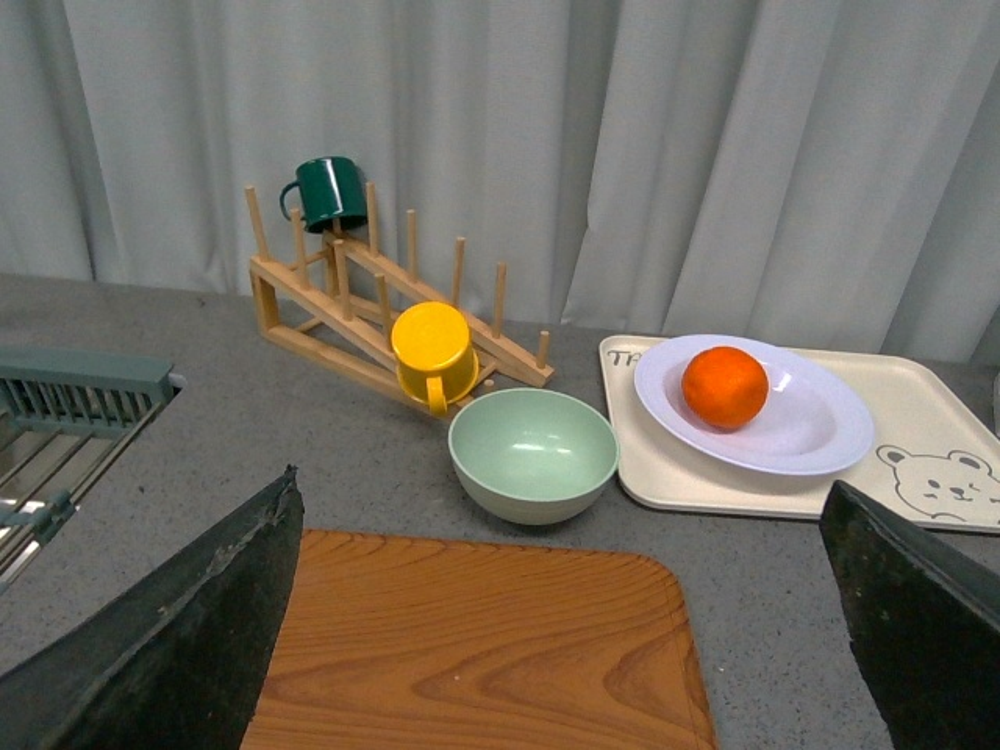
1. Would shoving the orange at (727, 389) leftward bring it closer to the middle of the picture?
Yes
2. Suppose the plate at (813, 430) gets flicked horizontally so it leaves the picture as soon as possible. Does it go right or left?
Right
